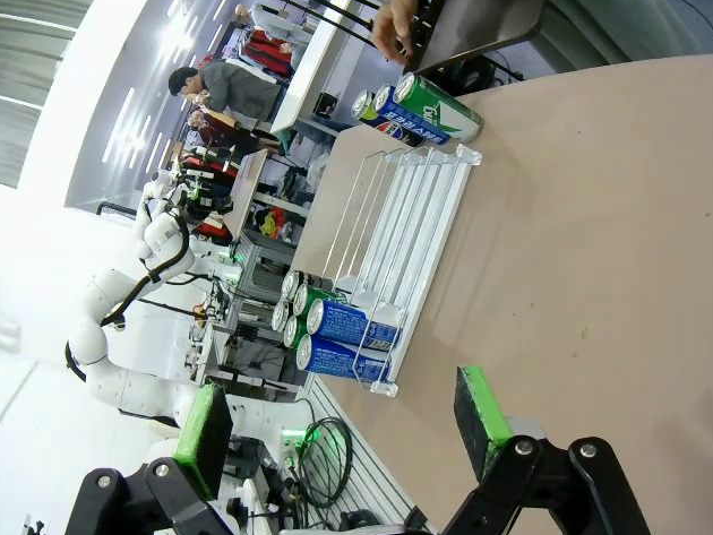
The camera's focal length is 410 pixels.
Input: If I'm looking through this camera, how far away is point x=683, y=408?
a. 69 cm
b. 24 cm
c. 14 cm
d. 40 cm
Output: b. 24 cm
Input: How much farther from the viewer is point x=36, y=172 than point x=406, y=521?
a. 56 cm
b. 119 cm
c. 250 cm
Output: c. 250 cm
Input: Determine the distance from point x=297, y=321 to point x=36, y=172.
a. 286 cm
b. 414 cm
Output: b. 414 cm
